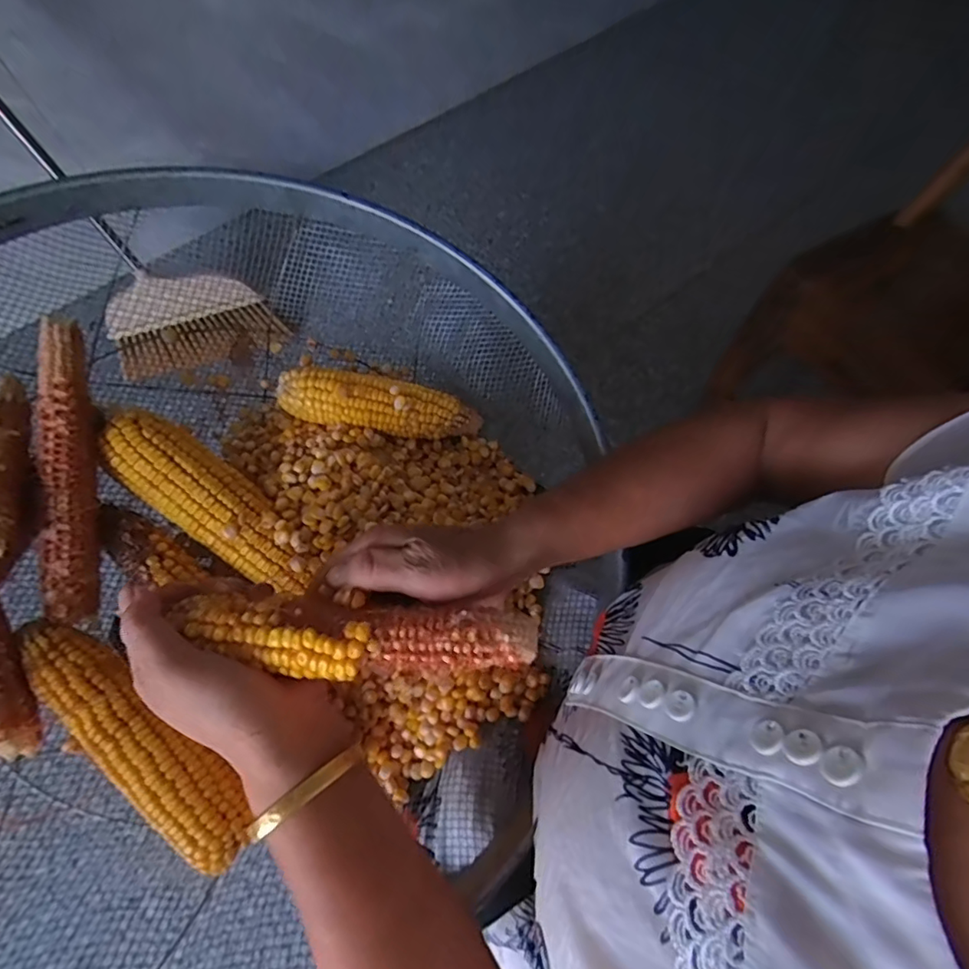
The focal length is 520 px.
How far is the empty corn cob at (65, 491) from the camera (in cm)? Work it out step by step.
Edges: (61, 317), (69, 625)
True size ≈ 19.9 cm
Apparent size = sqrt((69 - 61)^2 + (625 - 317)^2) = 308 px
Depth = focal length * true size / apparent size = 520 * 19.9 / 308 = 33.6 cm
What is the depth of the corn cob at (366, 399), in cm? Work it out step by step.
Edges: (276, 390), (482, 421)
True size ≈ 16.7 cm
Apparent size = sqrt((482 - 276)^2 + (421 - 390)^2) = 208 px
Depth = focal length * true size / apparent size = 520 * 16.7 / 208 = 41.8 cm
